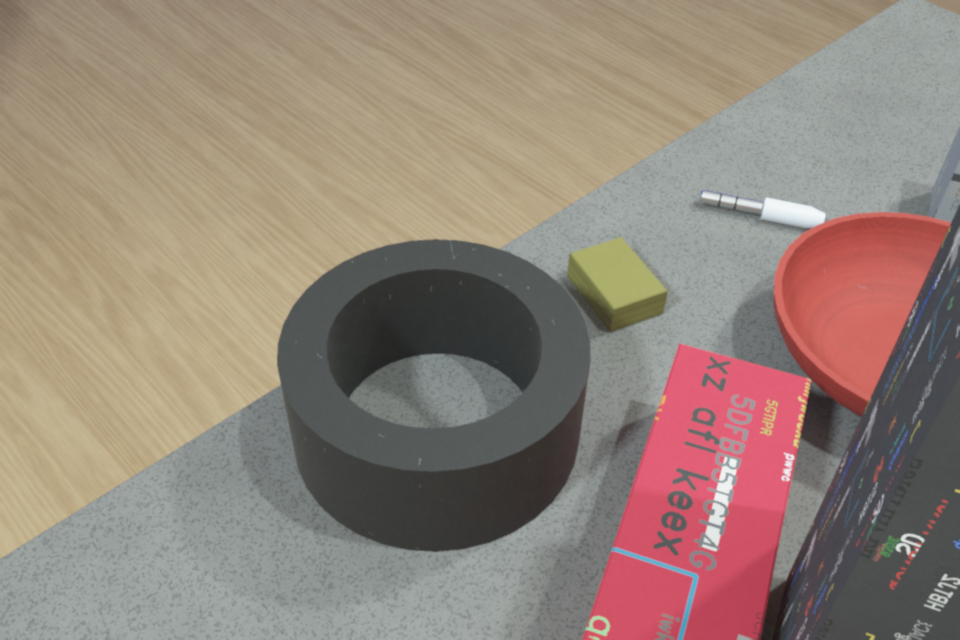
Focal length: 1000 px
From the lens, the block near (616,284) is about 423 mm away.
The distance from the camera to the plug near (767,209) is 469 mm.
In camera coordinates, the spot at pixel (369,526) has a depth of 346 mm.
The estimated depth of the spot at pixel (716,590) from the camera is 298 mm.
